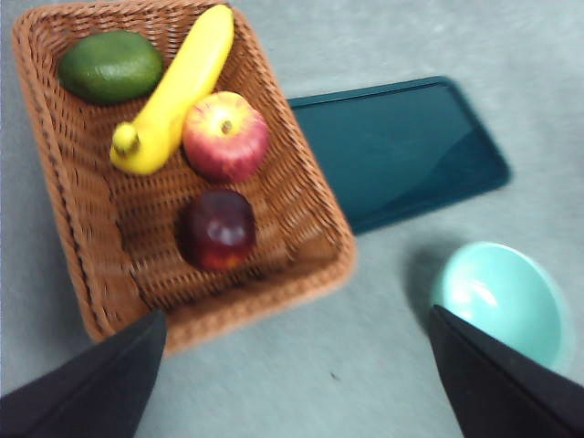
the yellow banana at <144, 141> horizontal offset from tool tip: Left by 11.2 cm
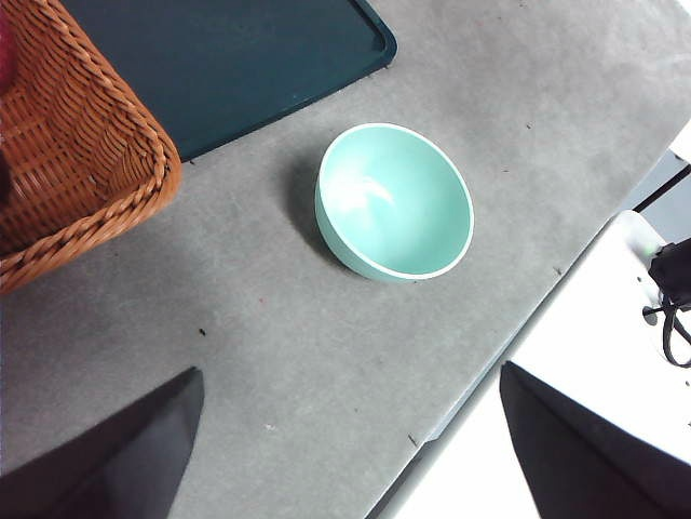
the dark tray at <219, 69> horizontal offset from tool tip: Left by 10.5 cm
